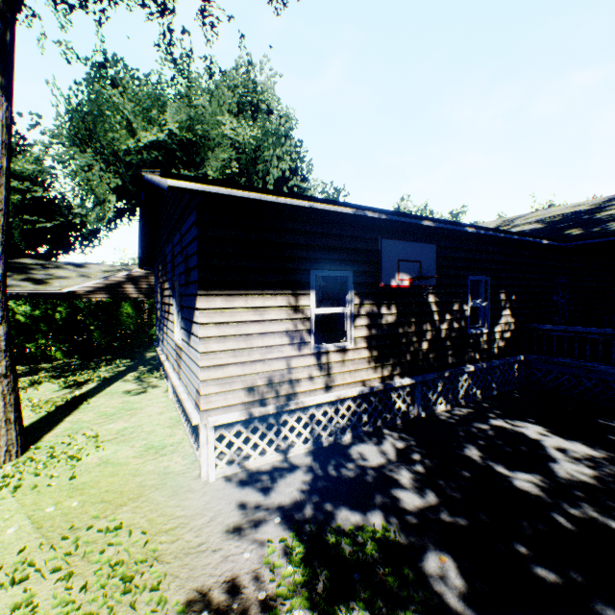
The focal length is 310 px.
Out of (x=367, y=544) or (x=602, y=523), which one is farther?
(x=602, y=523)

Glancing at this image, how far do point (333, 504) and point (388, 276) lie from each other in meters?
4.27

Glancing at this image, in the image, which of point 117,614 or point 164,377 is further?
point 164,377

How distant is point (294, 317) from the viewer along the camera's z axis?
5.81 metres

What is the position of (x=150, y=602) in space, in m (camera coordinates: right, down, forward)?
(-1.58, 2.97, 3.10)

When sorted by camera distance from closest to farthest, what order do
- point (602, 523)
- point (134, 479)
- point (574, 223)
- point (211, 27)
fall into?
point (602, 523) → point (134, 479) → point (574, 223) → point (211, 27)

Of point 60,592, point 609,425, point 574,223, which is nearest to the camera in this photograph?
point 60,592

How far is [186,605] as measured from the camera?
120 inches

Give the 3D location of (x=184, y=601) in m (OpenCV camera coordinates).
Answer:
(-1.25, 2.96, 3.11)

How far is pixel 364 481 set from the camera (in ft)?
16.6

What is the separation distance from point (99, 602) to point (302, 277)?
16.1ft

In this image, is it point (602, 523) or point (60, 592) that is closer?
point (60, 592)

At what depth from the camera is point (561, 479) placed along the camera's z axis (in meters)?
5.06

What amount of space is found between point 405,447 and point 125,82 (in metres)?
30.7

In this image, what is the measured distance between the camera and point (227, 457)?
532cm

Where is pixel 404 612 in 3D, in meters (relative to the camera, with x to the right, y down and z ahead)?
(0.92, 2.90, 2.93)

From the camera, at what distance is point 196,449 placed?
596cm

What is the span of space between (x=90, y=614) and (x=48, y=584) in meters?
0.79

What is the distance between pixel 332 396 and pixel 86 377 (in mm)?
10749

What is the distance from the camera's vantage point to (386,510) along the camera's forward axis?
4367 mm

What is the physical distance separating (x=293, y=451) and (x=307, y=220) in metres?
4.44

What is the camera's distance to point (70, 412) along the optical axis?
828cm

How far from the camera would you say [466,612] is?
9.71 ft
